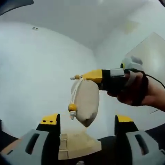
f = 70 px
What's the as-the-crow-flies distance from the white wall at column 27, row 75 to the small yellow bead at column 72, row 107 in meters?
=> 0.666 m
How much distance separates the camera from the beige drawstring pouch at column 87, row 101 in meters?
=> 0.121 m
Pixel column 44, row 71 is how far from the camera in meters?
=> 0.669 m
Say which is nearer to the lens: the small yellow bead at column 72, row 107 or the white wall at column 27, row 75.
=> The small yellow bead
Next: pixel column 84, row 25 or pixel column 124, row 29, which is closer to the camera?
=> Pixel column 124, row 29
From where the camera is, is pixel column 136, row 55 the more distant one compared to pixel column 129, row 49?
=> Nope
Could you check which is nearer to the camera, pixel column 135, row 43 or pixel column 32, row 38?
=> Pixel column 135, row 43
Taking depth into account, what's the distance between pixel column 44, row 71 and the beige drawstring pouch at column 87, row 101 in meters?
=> 0.690 m
